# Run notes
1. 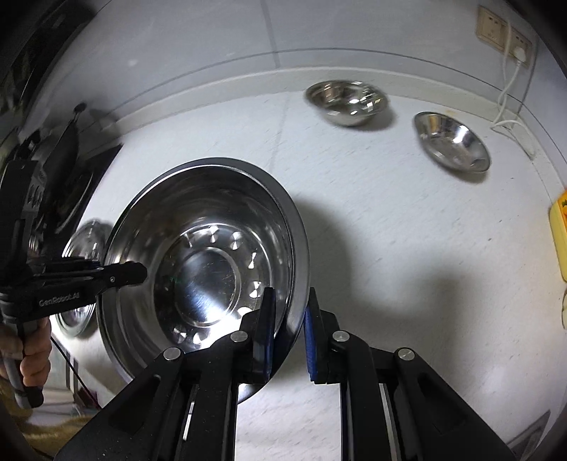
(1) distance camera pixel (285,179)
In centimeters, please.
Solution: 26.9
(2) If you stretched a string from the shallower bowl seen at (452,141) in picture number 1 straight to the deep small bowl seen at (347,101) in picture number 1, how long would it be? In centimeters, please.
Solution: 19.9
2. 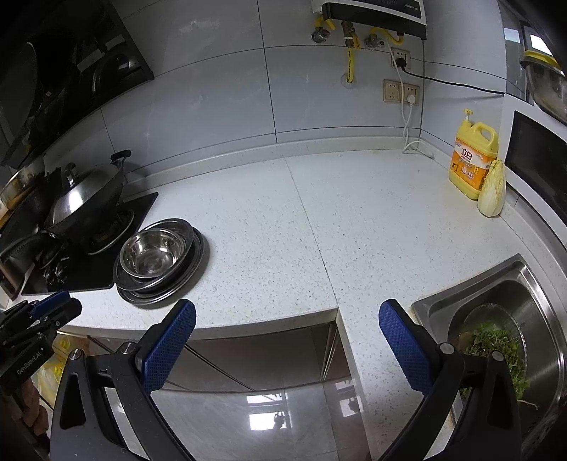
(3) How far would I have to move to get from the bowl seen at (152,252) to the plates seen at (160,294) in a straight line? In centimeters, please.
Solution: 11.4
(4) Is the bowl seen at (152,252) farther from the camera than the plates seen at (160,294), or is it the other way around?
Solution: bowl
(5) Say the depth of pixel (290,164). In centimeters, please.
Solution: 66.5
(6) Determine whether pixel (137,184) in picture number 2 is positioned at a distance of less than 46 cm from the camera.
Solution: nope
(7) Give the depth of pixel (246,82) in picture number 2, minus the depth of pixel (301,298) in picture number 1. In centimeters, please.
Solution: 41.9
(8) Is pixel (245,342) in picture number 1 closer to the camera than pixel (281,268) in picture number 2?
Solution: yep
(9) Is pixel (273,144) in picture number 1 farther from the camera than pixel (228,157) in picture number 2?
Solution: nope
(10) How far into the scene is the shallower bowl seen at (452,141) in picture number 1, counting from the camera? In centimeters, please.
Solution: 25.3
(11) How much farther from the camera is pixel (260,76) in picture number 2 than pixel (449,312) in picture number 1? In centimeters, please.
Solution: 36.0
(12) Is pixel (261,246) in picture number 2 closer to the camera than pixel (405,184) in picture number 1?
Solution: nope
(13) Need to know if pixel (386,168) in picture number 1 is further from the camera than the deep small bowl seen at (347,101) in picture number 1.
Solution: nope
